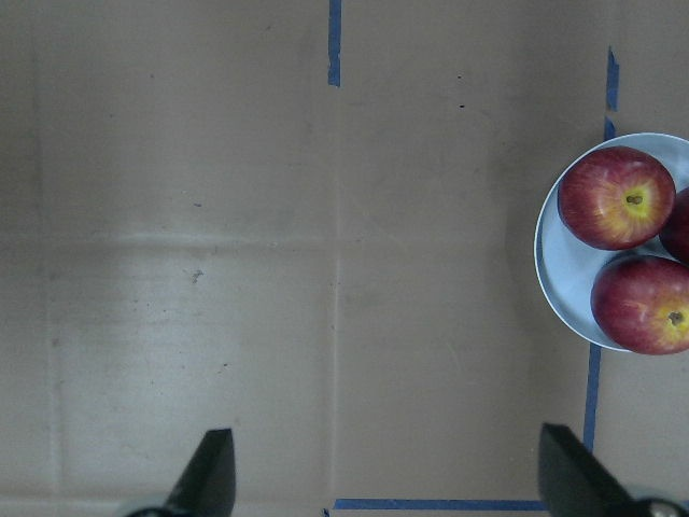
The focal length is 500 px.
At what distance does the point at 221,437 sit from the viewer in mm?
143

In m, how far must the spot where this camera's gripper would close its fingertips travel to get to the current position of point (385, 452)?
0.310

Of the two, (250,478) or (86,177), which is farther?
(250,478)

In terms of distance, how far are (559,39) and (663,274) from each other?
207 mm

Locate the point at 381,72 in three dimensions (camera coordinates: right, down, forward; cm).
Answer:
(3.0, -15.5, 41.4)

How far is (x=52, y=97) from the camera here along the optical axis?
0.413 metres

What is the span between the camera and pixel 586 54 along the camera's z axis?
41.4 cm

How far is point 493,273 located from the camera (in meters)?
0.431

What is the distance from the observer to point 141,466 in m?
0.446

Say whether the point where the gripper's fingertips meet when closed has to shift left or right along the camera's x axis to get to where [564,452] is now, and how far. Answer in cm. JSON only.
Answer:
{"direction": "right", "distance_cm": 4.4}

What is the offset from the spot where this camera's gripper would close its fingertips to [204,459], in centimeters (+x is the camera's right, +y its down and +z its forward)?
(-4.8, -0.7, -3.3)

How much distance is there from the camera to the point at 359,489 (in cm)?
45.1

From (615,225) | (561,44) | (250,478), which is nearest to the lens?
(615,225)

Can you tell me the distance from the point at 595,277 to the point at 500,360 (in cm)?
10.7

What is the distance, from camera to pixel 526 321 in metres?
0.436

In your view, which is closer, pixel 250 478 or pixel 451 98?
pixel 451 98

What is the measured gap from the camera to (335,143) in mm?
419

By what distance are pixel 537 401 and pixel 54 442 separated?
43.2cm

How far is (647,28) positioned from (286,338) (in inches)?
15.74

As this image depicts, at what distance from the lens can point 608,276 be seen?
1.302ft

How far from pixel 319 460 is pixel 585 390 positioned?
0.245m

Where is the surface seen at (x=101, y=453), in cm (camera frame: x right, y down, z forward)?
(-21.8, 17.3, 44.5)

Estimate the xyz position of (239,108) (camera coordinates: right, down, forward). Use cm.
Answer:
(-8.8, -12.6, 41.5)

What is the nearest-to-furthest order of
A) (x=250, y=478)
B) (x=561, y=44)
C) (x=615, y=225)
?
(x=615, y=225) → (x=561, y=44) → (x=250, y=478)

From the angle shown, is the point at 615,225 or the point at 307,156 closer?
the point at 615,225

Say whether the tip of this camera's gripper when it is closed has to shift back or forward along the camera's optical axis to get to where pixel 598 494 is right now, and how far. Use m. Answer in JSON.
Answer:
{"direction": "back", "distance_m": 0.050}

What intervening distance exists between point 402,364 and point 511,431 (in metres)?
0.117
